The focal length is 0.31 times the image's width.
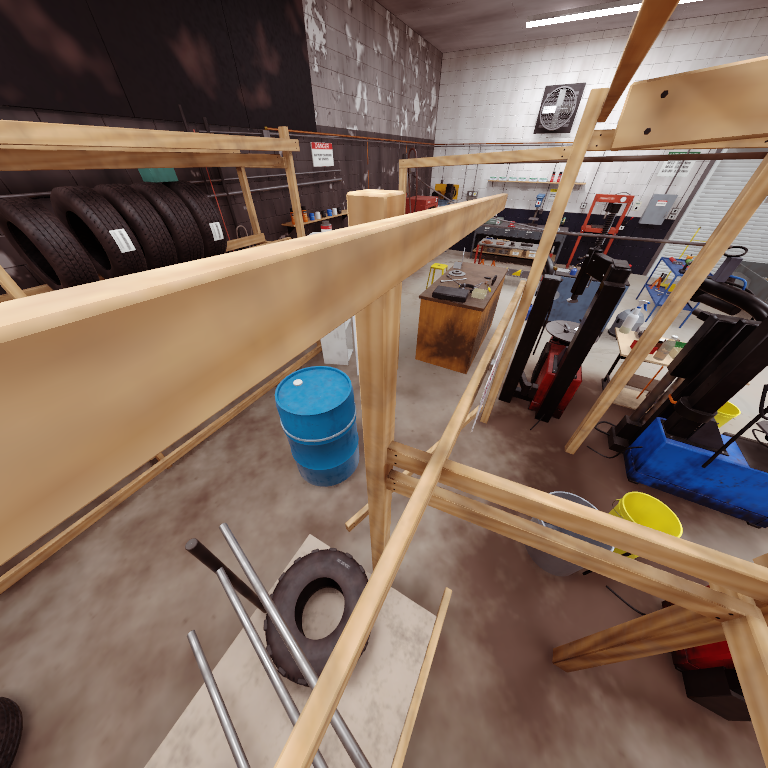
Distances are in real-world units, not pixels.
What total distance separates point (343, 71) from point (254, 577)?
6.22 m

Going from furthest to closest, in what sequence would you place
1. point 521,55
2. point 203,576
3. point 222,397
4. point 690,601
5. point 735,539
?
1. point 521,55
2. point 735,539
3. point 203,576
4. point 690,601
5. point 222,397

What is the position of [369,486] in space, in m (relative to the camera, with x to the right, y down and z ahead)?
(-0.057, 0.403, 1.070)

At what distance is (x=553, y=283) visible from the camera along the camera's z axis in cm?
234.3

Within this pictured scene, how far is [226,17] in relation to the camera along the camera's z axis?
2670 mm

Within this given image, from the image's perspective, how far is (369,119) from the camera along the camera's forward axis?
4.88 m

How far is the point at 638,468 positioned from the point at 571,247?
701.5cm

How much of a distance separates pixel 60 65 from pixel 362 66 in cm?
421.4

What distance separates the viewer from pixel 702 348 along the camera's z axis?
203.1cm

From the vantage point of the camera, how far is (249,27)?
2.86 meters

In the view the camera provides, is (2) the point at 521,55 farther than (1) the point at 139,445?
Yes

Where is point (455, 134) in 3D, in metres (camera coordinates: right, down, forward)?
(1.839, -6.416, 6.995)

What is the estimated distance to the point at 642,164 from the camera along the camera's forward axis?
581.8cm

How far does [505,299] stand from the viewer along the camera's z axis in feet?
18.40

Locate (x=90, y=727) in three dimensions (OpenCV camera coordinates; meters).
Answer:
(-1.502, 1.758, 1.392)

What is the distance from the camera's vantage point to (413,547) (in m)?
2.04

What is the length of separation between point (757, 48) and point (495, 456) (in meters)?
8.37

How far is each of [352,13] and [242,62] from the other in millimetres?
2406

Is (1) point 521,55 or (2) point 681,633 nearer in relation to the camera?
(2) point 681,633

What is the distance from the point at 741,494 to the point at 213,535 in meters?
4.05

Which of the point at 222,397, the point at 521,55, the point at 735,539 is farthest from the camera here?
the point at 521,55

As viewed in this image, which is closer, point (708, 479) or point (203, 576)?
point (203, 576)

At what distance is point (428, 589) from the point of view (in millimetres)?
1841
